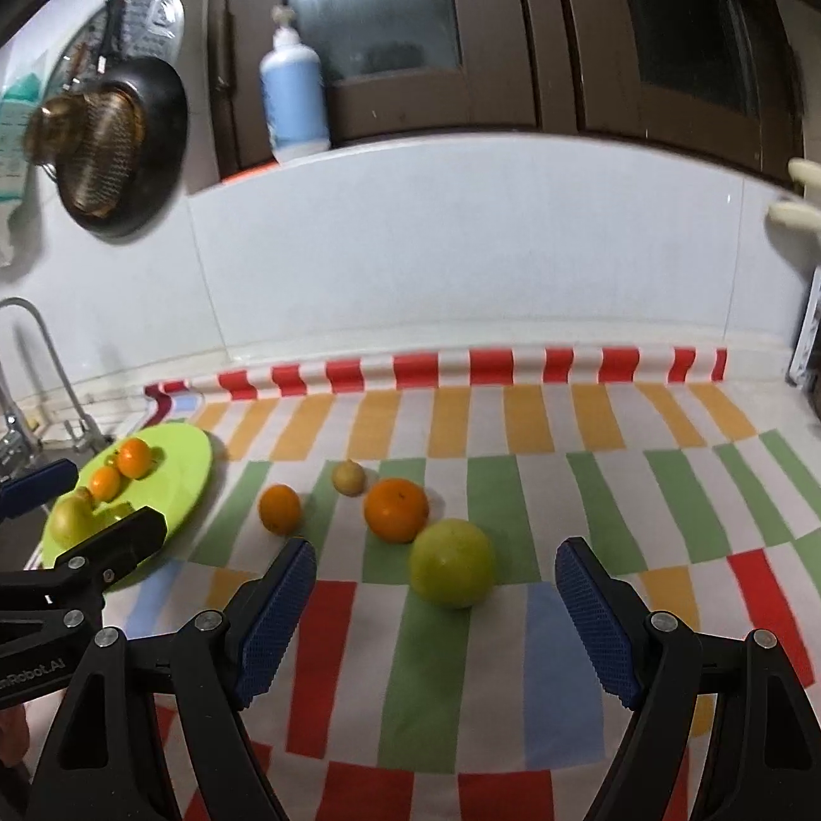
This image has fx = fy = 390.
Which 3D move takes the large yellow-green fruit at column 453, row 566 to the lime green plate at column 182, row 451, stated as camera left/right, up/down and forward/back distances? (in centimeters)
Left 26.0 cm; up 4.9 cm; forward 14.1 cm.

In this wrist-camera shot, is the large orange at column 396, row 508 to the right or the left of the lime green plate at column 182, row 451?
Right.

Check this for me: is the large yellow-green fruit at column 453, row 566 narrower than 5.9 cm? Write 1 for yes and 0 for no.
1

Would the large orange at column 396, row 508 turn out narrow enough for fingers spreading to 2.8 cm? Write 1 for yes and 0 for no.
0

